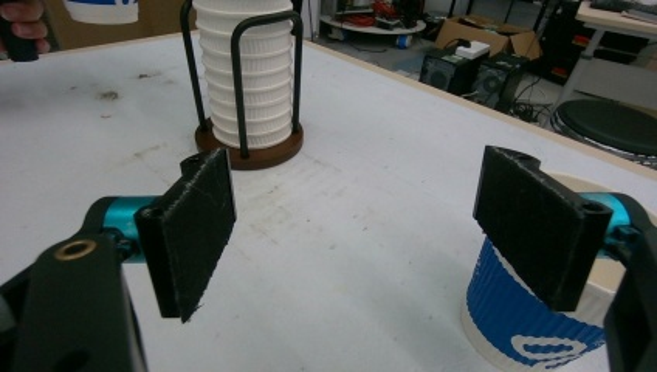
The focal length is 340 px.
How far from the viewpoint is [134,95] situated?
40.7cm

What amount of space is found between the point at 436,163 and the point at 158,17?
6.318 ft

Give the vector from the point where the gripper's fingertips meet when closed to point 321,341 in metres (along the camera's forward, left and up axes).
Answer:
(0.077, 0.013, -0.082)

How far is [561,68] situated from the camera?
7.764ft

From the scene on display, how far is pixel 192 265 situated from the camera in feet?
0.262

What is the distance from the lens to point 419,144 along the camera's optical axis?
0.365 metres

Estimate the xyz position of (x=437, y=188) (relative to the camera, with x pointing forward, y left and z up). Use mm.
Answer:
(308, -100, -3)

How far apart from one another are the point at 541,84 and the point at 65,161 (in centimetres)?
278.0

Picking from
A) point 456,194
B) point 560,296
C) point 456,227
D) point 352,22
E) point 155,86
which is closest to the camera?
point 560,296

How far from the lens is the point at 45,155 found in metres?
0.304

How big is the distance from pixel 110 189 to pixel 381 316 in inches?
9.26

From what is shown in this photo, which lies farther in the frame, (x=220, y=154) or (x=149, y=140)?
(x=149, y=140)

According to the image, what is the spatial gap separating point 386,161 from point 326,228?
0.112 metres

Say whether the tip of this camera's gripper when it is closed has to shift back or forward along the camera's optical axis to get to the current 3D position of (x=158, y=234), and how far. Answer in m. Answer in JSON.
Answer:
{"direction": "back", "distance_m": 0.044}

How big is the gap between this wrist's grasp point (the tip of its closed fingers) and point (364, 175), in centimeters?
20.5

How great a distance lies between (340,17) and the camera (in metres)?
2.791

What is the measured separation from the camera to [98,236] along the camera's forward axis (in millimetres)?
68

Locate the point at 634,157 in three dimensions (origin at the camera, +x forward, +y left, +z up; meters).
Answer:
(0.867, -0.793, 0.073)

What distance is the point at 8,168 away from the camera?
0.287 metres

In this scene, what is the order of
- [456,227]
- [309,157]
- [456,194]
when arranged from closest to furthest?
[456,227]
[456,194]
[309,157]

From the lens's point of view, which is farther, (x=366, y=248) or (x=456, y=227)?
(x=456, y=227)

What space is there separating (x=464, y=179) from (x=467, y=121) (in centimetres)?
12.8

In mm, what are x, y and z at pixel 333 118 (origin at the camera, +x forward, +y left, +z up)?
(398, -6, 79)

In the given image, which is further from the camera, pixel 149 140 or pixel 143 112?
pixel 143 112

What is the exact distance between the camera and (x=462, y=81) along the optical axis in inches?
62.96

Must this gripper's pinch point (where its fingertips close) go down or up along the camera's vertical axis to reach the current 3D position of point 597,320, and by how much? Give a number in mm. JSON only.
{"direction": "down", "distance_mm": 46}

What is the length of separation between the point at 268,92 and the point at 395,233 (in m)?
0.157
